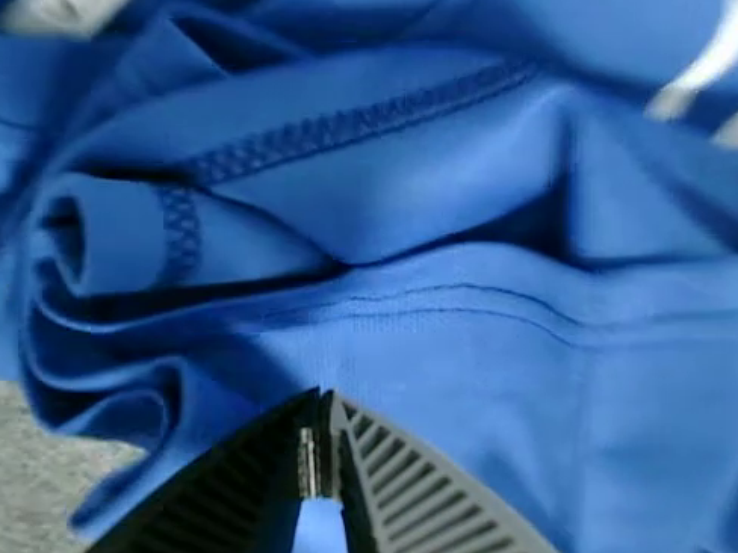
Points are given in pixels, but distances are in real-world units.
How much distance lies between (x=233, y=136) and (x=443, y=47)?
0.125 feet

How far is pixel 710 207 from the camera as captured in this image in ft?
0.407

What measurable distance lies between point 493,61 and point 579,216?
0.031m

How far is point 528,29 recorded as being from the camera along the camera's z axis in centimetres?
12.3

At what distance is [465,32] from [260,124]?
0.130ft

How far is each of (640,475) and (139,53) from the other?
118mm

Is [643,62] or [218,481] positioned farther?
[643,62]

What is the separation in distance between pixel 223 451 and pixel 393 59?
6.9 centimetres

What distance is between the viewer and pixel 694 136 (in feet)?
0.415

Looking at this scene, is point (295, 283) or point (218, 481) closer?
point (218, 481)

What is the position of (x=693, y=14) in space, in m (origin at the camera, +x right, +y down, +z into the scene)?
(0.057, -0.046, 0.125)

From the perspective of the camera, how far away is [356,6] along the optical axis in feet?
0.378

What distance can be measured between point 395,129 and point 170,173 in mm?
39

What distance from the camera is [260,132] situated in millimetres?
114

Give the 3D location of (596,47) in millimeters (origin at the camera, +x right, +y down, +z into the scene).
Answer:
(41, -41, 127)

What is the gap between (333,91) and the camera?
113 mm

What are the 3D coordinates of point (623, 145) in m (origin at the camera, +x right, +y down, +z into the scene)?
(0.044, -0.022, 0.120)

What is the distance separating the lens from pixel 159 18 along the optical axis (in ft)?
0.352

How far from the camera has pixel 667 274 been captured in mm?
122

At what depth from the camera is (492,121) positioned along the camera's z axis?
115mm
